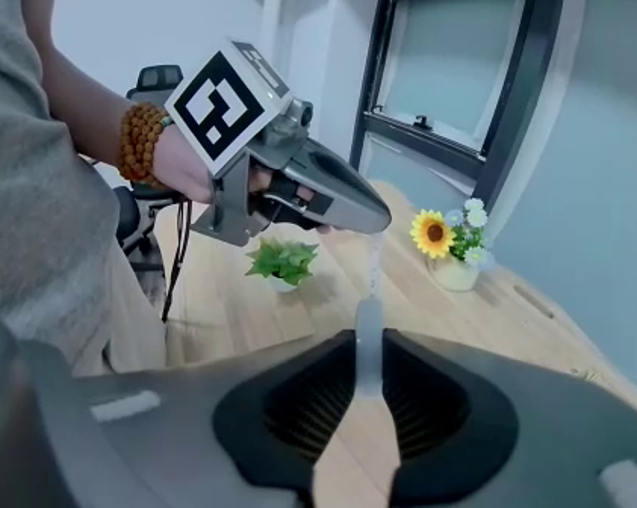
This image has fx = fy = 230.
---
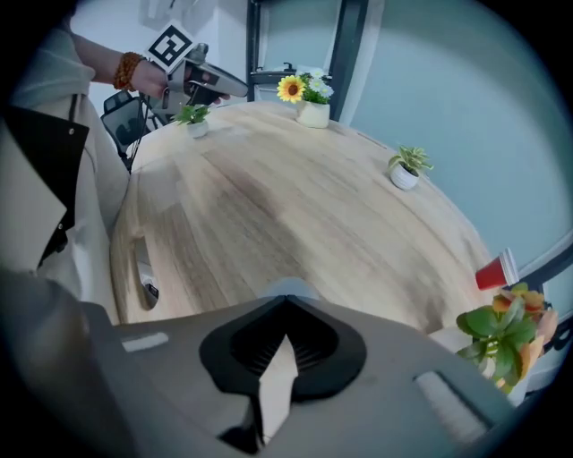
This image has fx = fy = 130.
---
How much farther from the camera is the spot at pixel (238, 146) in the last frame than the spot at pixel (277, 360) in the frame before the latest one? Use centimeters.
17.7 centimeters

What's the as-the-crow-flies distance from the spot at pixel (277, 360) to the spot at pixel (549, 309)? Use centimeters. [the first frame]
63.3 centimeters

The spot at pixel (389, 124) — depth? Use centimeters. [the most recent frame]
53.0 centimeters

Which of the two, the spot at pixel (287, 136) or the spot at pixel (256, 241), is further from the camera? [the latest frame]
the spot at pixel (287, 136)

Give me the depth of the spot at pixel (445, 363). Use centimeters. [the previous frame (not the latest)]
7.0 centimeters

